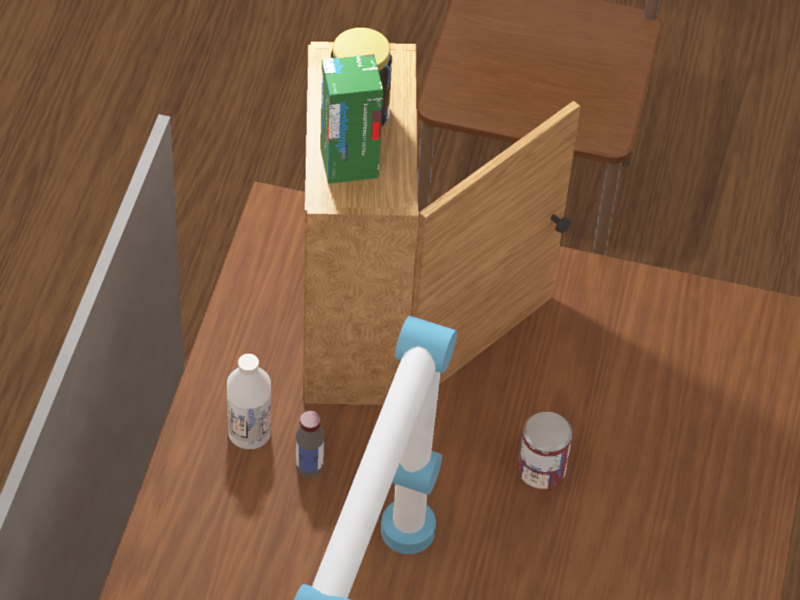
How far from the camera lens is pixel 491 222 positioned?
3.48m

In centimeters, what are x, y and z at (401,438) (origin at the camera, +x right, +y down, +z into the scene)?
(0.2, 18.2, 309.0)

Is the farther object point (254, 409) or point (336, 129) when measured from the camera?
point (254, 409)

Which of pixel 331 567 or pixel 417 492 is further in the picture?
pixel 417 492

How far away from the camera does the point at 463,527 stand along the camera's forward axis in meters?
3.55

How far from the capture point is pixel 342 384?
11.920 ft

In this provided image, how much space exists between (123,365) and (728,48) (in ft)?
6.75

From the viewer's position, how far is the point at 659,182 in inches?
204.05

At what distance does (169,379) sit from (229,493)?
804 millimetres

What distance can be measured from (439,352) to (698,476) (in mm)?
654

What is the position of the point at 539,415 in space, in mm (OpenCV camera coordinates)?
(211, 174, 3543)

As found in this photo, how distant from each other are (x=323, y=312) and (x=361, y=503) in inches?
20.52

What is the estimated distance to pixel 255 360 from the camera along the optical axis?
3.49 metres

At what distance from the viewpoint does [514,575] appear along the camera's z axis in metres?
3.50

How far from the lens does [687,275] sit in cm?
386.0

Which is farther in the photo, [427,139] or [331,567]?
[427,139]

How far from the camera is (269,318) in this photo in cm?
377.2

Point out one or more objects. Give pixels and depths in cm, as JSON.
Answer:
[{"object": "box", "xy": [350, 118], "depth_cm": 323.6}, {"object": "bottle", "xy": [309, 445], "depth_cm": 352.0}]
